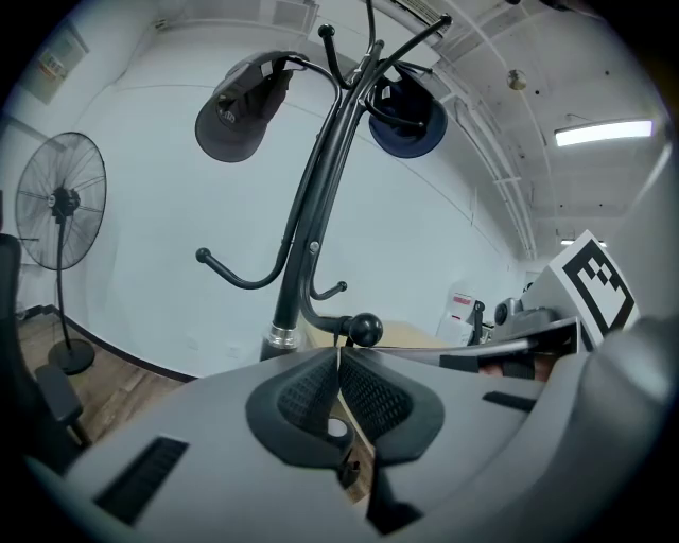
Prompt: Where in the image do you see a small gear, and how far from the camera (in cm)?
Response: This image doesn't seem to have a small gear in it.

